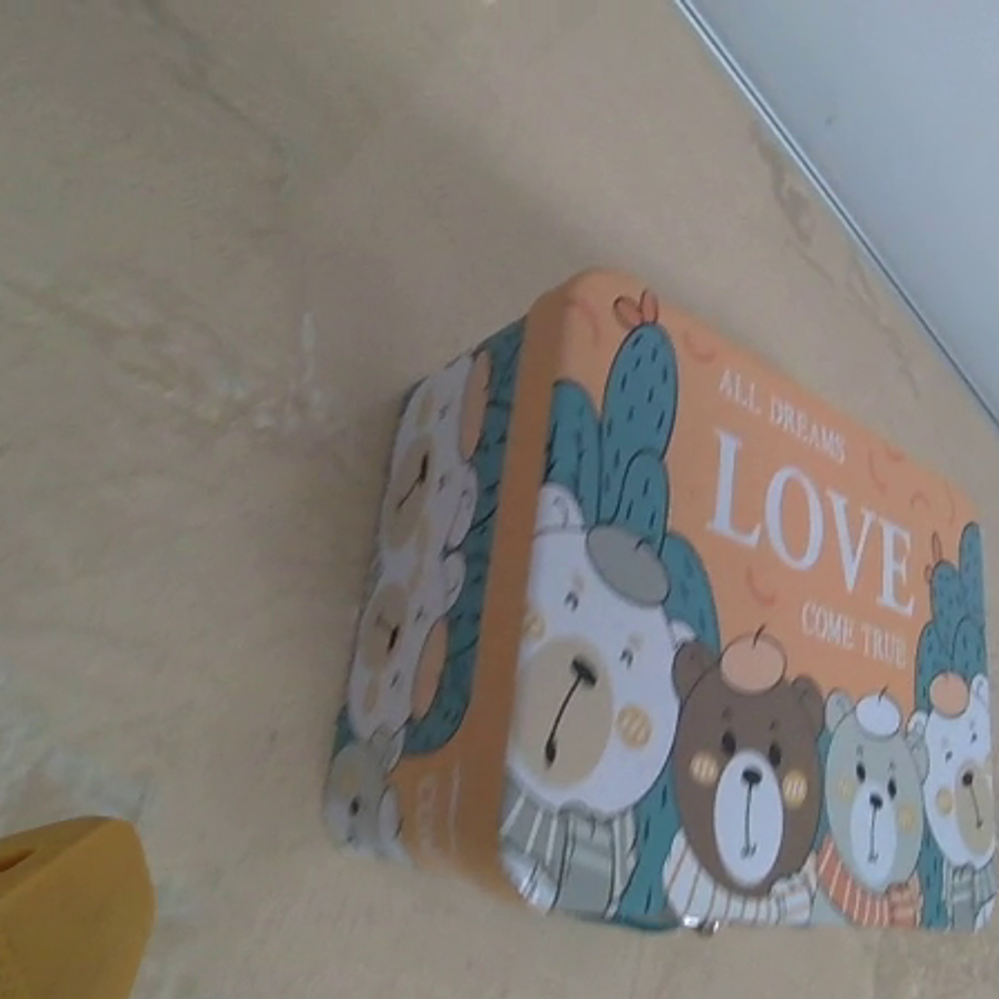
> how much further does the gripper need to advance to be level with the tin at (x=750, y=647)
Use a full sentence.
Counting only the direction the gripper points, the tin at (x=750, y=647) is ahead of the jaw tips by 0.094 m.
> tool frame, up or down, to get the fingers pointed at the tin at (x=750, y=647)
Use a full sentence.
For pointing at the tin at (x=750, y=647), the required vertical shift in the tool frame is down.
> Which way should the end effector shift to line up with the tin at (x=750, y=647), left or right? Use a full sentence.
To grasp the tin at (x=750, y=647), the jaws have to slide right.
